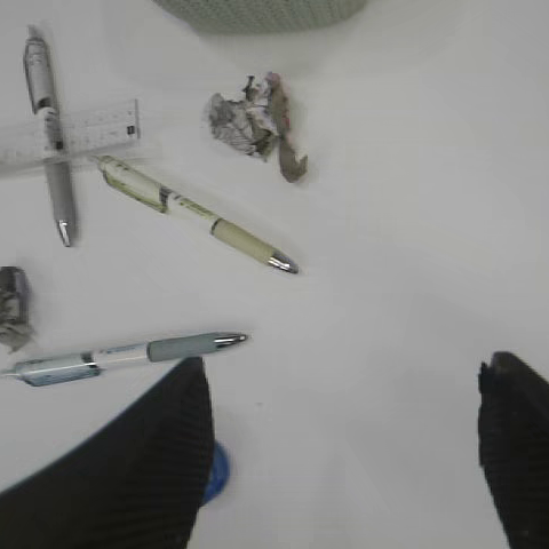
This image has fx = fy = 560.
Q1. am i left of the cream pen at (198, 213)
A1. no

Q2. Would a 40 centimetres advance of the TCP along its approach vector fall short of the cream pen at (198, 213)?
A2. no

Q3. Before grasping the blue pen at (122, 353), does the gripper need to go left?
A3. yes

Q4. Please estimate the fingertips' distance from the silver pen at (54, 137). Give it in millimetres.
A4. 300 millimetres

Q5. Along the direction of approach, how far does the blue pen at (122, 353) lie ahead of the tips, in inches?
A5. 6.7 inches

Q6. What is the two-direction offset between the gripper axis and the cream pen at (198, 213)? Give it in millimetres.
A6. left 80 millimetres; down 40 millimetres

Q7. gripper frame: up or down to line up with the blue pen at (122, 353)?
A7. down

